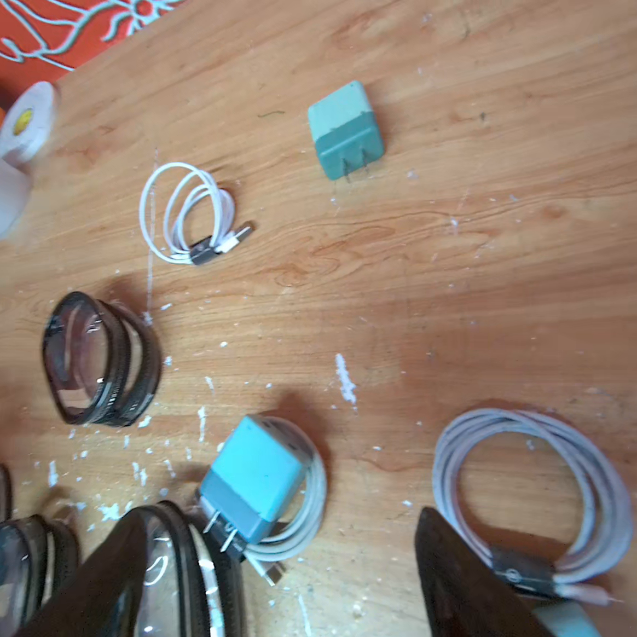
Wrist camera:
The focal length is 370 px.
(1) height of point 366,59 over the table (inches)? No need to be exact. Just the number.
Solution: 0
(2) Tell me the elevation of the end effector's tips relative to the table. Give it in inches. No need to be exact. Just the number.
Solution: 4
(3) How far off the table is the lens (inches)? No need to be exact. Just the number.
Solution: 8
